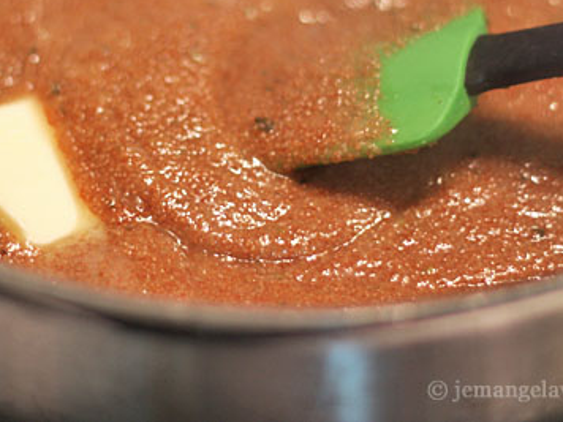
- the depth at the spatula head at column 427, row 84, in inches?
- The camera is 16.4in from the spatula head at column 427, row 84.
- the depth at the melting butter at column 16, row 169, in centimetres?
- I'd say 40.4cm.
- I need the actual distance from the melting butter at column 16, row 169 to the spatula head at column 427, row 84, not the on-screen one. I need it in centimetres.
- Best guess: 11.2cm.
